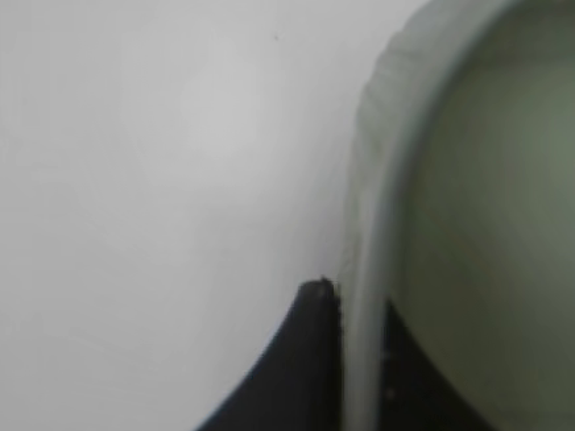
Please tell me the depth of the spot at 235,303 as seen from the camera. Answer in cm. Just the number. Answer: 28.9
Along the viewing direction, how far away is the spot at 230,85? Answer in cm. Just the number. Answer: 28.0
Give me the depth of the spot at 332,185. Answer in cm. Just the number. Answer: 28.3
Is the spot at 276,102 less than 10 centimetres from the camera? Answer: No
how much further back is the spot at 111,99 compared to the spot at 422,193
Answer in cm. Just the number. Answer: 9.6
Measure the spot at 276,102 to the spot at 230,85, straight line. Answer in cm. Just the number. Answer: 2.1
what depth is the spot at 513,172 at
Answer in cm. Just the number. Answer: 18.5
